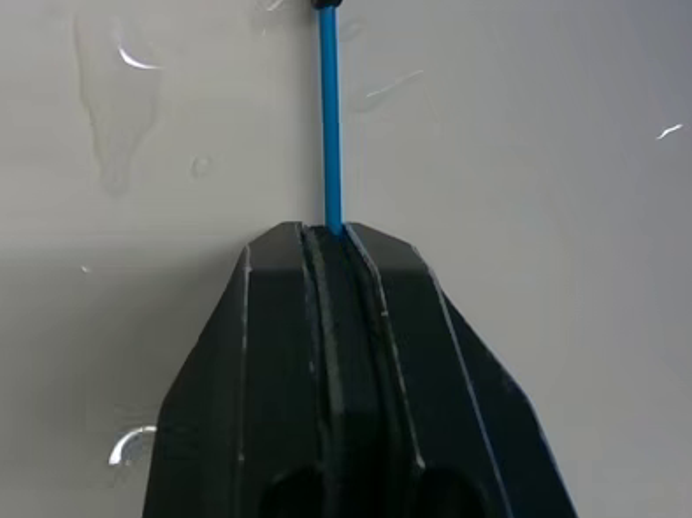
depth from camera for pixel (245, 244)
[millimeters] 98mm
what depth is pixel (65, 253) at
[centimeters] 9.7cm
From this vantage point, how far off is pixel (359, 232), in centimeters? 9.5cm
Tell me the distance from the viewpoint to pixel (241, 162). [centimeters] 9.8cm
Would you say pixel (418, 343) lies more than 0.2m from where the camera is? No
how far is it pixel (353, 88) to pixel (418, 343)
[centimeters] 4.8cm
